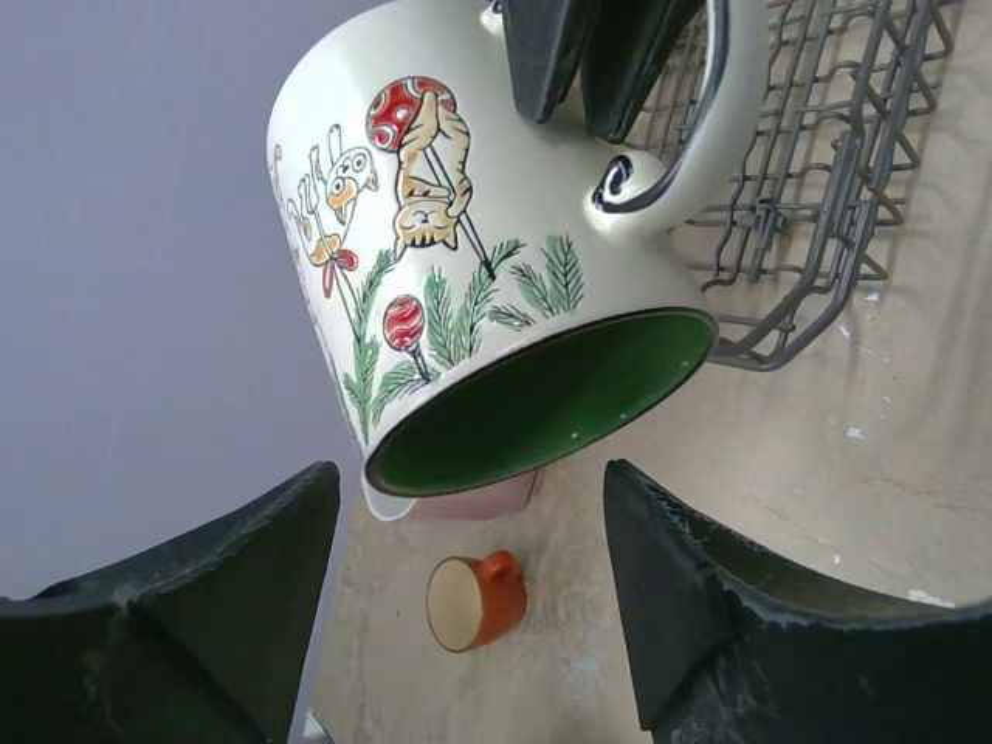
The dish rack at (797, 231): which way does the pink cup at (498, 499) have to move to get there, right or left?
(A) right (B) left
A
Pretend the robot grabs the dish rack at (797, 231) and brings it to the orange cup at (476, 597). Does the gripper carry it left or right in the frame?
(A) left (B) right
A
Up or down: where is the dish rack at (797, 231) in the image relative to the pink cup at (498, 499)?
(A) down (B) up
B
